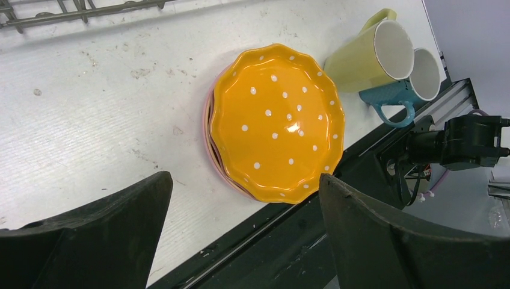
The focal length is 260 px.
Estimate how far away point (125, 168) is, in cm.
29.2
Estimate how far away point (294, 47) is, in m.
0.41
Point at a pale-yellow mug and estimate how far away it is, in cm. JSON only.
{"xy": [370, 62], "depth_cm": 33.9}
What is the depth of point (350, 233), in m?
0.10
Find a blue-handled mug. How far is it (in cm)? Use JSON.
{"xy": [415, 90], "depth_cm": 37.8}
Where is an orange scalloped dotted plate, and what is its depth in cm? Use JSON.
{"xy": [278, 118], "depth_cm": 33.2}
